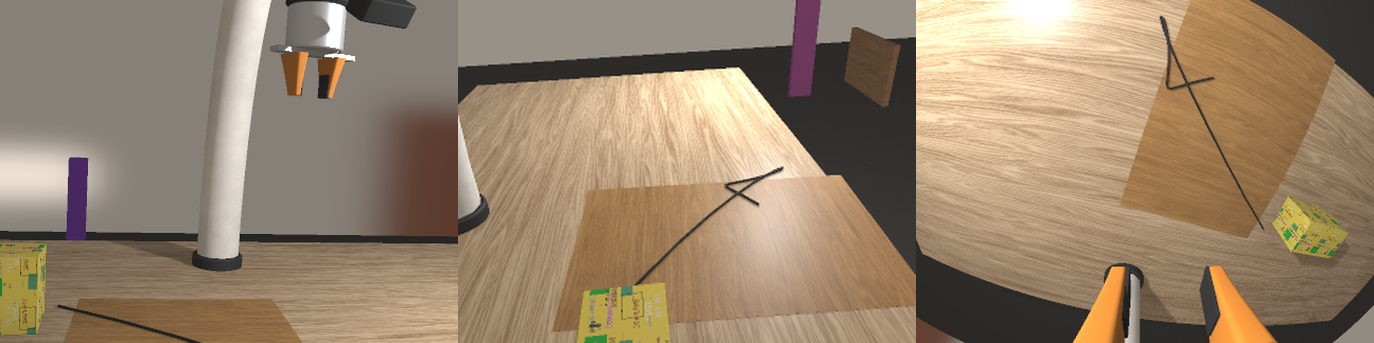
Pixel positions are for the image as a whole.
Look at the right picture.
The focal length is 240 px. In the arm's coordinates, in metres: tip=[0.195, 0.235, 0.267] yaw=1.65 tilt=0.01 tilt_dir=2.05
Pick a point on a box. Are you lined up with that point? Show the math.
Box: at (1309, 229)
Going straight down, the gripper lands at: (1151, 130)
Error right in the image ≈ 0.279 m
Error up in the image ≈ -0.130 m
Image right, in the arm's axes = (cos(yaw), sin(yaw)) = (cos(1.65), sin(1.65)) = (-0.079, 0.997)
Image up, in the arm's axes = (-sin(yaw), cos(yaw)) = (-0.997, -0.079)
Move = error right × image right + error up × image up = 0.279 × (-0.079, 0.997) + (-0.130) × (-0.997, -0.079) = (0.108, 0.288) m
Target = tip + move = (0.195, 0.235) + (0.108, 0.288) = (0.303, 0.523) m
Distance to move = √(0.108² + 0.288²) = 0.308 m
Lined up (within 0.02 m)? 0.308 ≥ 0.02, so no
